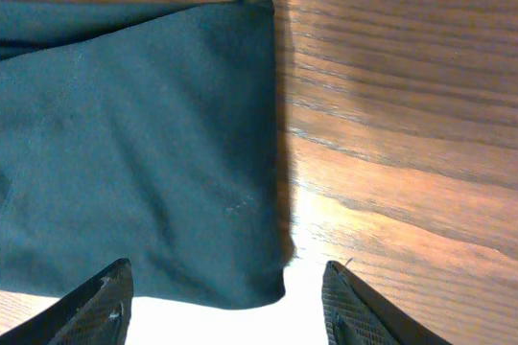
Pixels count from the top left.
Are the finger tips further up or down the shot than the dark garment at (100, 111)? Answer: Down
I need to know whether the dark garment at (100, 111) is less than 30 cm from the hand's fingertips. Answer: Yep
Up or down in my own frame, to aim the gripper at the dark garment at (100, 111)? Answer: Up
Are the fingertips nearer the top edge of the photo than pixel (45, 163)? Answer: Nope
